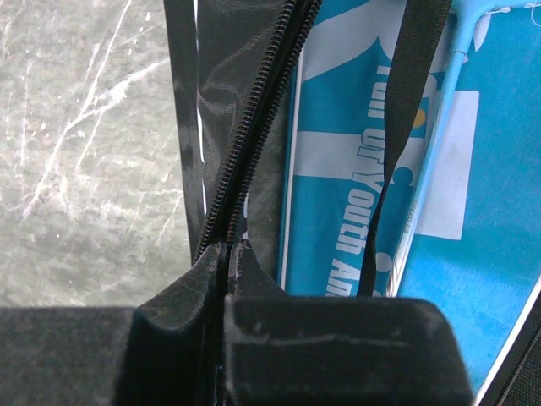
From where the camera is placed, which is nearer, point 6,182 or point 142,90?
point 142,90

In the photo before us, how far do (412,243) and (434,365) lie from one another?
0.199 meters

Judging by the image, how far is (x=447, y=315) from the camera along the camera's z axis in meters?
0.216

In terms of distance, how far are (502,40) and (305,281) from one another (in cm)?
17.5

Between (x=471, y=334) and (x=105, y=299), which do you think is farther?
(x=105, y=299)

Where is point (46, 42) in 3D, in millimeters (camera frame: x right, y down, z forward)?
(-202, -145, 315)

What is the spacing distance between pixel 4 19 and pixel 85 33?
0.105 meters

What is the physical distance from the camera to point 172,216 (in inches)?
11.29

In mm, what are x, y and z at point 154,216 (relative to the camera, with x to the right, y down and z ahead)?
(-95, 11, 292)

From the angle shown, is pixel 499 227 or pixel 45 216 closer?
pixel 499 227

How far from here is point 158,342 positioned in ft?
0.138

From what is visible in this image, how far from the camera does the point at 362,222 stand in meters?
0.229

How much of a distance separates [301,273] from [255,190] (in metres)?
0.066

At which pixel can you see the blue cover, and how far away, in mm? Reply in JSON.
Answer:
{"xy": [340, 169], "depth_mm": 230}

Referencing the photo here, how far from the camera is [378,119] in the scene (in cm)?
22.0

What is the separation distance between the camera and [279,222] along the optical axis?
0.258m

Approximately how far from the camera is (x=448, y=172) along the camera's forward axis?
0.691ft

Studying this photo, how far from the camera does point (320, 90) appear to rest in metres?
0.228
